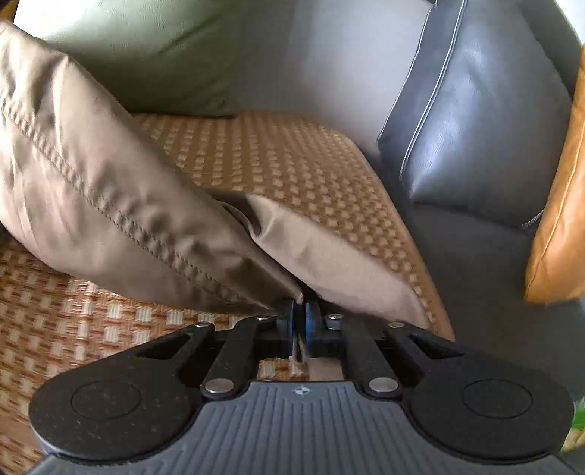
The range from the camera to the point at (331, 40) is 38.8cm.
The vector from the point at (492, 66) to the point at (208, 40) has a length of 39.7cm.
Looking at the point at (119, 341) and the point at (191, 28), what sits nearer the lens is the point at (119, 341).
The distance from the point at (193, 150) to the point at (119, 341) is 21.6cm.
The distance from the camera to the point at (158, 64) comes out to 27.6cm.
